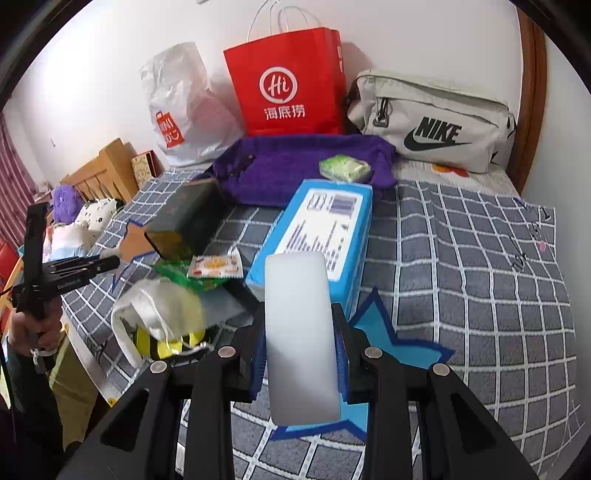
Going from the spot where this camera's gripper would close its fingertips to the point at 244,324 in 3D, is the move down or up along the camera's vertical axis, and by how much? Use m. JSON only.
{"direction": "down", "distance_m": 0.039}

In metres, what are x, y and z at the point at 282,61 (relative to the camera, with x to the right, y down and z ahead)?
(-0.036, -0.377, 0.333)

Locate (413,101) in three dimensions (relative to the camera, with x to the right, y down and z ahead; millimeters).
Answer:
(211, -279, 316)

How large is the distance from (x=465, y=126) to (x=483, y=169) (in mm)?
108

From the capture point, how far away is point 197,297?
0.704 ft

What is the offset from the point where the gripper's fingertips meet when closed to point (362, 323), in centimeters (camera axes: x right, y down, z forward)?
(5.9, 3.3, 7.8)

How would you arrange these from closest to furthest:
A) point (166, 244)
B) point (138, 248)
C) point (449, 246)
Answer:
point (449, 246) < point (166, 244) < point (138, 248)

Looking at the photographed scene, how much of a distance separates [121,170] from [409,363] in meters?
1.169

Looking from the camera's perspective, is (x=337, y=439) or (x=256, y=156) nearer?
(x=337, y=439)

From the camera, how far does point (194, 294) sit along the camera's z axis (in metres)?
0.216

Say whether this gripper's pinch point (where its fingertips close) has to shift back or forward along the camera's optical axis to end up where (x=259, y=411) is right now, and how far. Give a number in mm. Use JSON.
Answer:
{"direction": "forward", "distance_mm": 36}

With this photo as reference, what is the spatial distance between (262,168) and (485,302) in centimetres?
43.7

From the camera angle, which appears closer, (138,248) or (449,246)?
(449,246)

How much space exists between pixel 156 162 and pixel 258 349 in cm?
101.7

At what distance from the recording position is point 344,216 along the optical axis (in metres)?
0.225

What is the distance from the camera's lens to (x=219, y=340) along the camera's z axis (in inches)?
8.47

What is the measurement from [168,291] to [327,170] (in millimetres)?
294

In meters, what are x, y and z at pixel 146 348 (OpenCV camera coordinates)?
(-0.173, 0.109, 0.197)

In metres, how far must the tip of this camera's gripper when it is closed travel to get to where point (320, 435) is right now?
0.116

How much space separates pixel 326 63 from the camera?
0.319 meters

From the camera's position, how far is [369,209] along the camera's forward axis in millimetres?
244

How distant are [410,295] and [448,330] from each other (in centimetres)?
5.6

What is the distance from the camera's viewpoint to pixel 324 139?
1.409ft

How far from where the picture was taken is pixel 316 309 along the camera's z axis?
97 millimetres

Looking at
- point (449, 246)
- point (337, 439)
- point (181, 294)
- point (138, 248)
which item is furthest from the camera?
point (138, 248)

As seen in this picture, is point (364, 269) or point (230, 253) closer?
point (364, 269)

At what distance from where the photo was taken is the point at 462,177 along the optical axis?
0.342 meters
